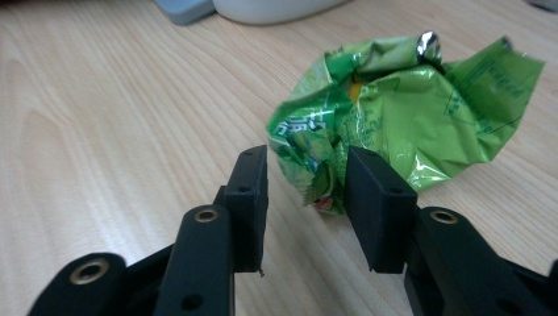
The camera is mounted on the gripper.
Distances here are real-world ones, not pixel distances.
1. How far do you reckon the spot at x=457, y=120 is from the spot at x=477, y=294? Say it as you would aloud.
nine centimetres
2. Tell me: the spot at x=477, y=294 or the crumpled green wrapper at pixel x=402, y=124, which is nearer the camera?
the spot at x=477, y=294
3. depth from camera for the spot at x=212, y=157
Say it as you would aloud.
sixteen centimetres
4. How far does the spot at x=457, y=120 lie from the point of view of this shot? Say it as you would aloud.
twelve centimetres
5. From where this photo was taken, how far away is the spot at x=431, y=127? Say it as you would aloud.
thirteen centimetres
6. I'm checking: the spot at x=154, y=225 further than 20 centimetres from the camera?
no
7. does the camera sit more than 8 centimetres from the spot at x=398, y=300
yes
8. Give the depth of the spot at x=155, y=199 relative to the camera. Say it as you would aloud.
fourteen centimetres
